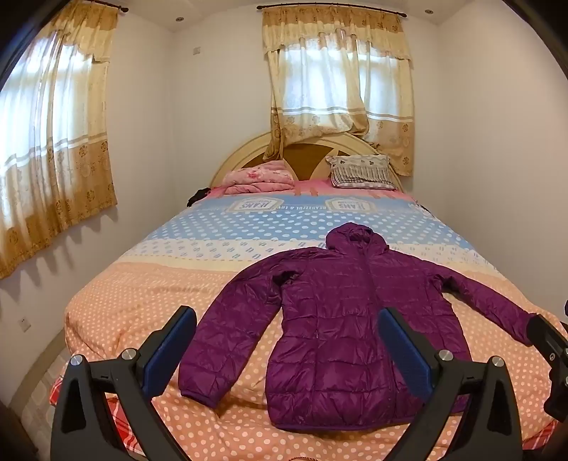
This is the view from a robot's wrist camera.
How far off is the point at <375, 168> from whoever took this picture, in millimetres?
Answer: 1762 mm
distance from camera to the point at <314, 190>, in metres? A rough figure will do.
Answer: 1.64 m
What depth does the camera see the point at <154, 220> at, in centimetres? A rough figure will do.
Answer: 201 cm
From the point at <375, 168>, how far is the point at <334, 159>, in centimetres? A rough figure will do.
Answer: 38 cm
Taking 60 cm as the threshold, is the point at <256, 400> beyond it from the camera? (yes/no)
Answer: No
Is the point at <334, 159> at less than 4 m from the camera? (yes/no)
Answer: Yes
